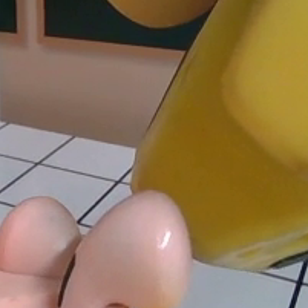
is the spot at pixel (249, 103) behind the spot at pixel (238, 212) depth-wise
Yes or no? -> no
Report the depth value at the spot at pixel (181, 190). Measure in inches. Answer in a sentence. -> The distance between the lens and the spot at pixel (181, 190) is 3.7 inches.
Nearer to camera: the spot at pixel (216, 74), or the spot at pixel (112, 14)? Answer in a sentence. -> The nearer to the camera, of the spot at pixel (216, 74) and the spot at pixel (112, 14), is the spot at pixel (216, 74).
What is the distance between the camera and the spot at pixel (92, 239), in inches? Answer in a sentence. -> The estimated depth of the spot at pixel (92, 239) from the camera is 3.0 inches.
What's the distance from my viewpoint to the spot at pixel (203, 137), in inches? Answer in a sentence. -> The camera sees the spot at pixel (203, 137) at a depth of 3.8 inches.
